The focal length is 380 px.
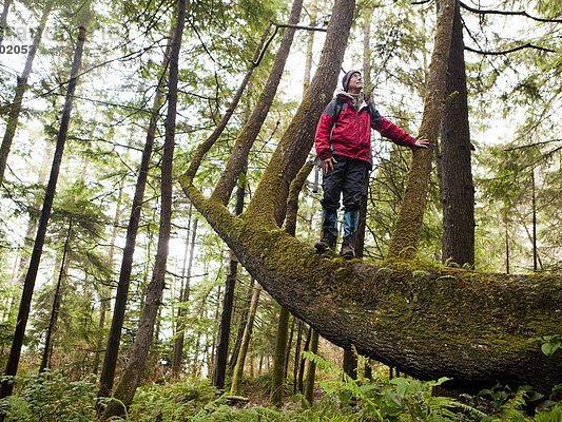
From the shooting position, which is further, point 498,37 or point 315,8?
point 315,8

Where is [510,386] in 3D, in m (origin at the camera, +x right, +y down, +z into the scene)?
(1.20, 0.91, 2.00)

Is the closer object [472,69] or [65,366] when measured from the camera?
[472,69]

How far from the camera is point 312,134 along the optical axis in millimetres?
4909

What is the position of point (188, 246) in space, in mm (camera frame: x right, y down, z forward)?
(-5717, 2175, 23665)

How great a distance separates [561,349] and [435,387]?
319 cm

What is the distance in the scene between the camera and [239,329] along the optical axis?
48.9 ft

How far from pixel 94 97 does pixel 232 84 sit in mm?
4616

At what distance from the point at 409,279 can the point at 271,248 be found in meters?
1.29

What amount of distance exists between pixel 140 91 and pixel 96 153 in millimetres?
2342

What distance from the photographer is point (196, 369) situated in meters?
18.8

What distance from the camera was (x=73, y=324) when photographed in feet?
49.2

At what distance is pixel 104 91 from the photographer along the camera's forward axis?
10.6 meters

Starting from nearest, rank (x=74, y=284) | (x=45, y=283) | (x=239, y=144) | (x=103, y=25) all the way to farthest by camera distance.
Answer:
1. (x=239, y=144)
2. (x=103, y=25)
3. (x=74, y=284)
4. (x=45, y=283)

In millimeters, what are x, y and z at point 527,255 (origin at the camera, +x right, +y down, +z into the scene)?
(11870, 2153, 18435)

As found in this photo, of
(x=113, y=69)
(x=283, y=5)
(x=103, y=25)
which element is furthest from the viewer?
(x=103, y=25)

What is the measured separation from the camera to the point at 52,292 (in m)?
15.9

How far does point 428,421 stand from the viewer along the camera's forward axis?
2245mm

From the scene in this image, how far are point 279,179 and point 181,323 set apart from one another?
38.7 feet

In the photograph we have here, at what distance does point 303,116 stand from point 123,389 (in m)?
4.62

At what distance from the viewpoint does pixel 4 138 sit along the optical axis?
537 inches

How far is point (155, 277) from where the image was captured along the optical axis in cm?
612
